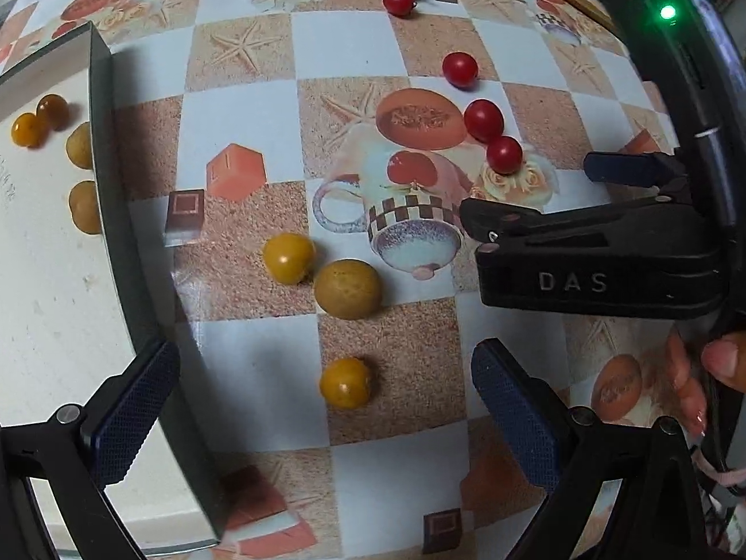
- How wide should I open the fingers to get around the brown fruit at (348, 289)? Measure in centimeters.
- Approximately 2.8 centimeters.
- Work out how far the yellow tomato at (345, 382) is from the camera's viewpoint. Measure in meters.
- It's about 0.136 meters away.
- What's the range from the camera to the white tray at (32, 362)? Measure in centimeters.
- Depth: 13.6 centimeters.
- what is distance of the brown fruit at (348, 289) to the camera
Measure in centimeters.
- 13.7 centimeters, roughly.
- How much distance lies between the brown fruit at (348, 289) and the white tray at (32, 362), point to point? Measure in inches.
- Close to 6.9 inches.
